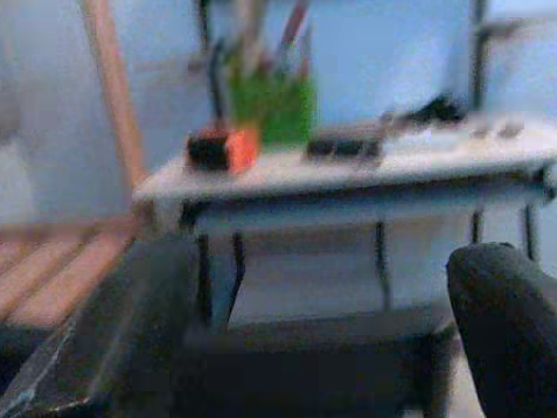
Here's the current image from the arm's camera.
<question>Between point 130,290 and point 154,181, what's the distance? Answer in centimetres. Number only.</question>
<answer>72.0</answer>
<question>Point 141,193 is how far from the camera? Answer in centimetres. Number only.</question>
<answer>72.6</answer>
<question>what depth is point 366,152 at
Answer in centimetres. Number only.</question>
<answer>72.8</answer>
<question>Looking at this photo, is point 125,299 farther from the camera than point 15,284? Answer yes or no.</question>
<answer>no</answer>
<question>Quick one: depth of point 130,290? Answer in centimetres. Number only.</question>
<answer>7.3</answer>
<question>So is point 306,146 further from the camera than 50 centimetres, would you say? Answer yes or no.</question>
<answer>yes</answer>
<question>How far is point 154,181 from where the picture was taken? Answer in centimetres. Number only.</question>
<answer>76.9</answer>
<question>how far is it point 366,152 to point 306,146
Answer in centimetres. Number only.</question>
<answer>10.4</answer>
